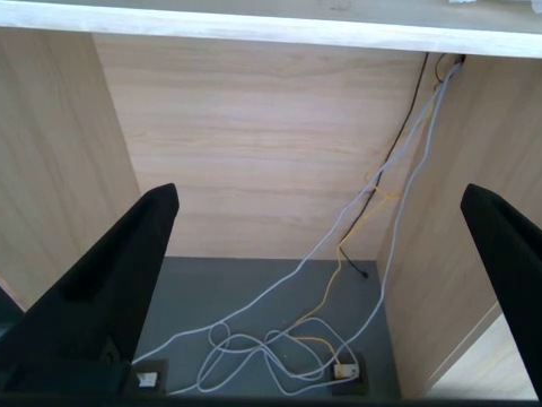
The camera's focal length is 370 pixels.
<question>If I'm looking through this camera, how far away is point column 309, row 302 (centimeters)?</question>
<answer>117.5 cm</answer>
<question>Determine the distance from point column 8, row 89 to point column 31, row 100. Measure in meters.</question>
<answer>0.048 m</answer>
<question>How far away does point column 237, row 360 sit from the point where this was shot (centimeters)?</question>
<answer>107.4 cm</answer>
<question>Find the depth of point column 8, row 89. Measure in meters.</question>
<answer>0.566 m</answer>
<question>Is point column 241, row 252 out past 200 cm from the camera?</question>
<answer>no</answer>
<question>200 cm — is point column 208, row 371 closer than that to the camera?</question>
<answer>yes</answer>
